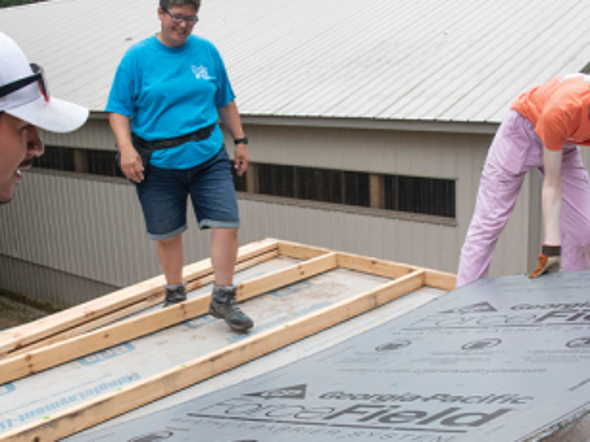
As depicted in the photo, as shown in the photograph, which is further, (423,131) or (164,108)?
(423,131)

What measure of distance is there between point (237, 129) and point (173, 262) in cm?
88

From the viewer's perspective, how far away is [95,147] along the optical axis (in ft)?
43.3

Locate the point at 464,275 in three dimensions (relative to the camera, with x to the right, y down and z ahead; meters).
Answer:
(0.93, 0.30, 4.22)

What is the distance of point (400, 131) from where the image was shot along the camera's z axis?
905cm

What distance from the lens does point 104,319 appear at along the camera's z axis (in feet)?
15.5

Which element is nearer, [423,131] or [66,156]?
[423,131]

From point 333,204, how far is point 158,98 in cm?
608

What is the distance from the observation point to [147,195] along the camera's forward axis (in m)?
4.30

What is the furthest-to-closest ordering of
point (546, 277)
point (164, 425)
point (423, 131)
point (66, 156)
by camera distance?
1. point (66, 156)
2. point (423, 131)
3. point (546, 277)
4. point (164, 425)

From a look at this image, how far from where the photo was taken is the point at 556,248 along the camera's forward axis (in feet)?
11.9

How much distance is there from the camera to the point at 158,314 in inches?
174

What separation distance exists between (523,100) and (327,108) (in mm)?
5858

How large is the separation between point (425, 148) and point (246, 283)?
4.45 m

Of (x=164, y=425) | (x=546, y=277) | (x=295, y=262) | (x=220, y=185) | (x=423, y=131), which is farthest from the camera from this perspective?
(x=423, y=131)

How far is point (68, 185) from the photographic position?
13933 mm

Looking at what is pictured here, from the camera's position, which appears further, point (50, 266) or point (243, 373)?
point (50, 266)

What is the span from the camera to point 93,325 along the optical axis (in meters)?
4.66

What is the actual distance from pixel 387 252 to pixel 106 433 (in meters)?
7.18

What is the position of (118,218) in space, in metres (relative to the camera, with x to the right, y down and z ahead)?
(-3.06, -0.05, 13.04)

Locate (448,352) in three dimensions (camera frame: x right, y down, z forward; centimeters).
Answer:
(56, 48, 281)

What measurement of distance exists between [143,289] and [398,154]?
487 cm

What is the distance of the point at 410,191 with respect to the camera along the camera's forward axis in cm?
919
